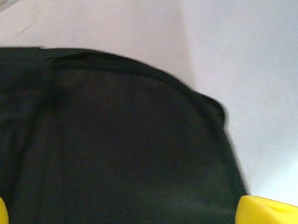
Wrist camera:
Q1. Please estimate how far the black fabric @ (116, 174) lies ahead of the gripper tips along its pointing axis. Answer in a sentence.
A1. The remaining forward travel before the fingers are even with the black fabric @ (116, 174) is 106 millimetres.

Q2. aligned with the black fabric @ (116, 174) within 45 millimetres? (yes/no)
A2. No.

